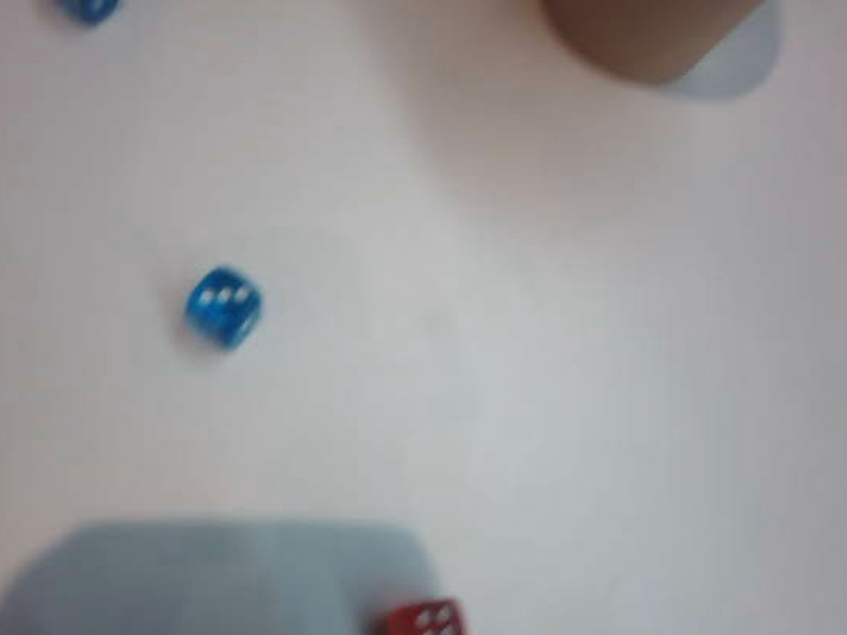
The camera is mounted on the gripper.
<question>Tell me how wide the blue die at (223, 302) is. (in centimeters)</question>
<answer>~1.3 cm</answer>
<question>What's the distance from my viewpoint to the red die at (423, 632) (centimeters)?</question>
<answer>~13.2 cm</answer>
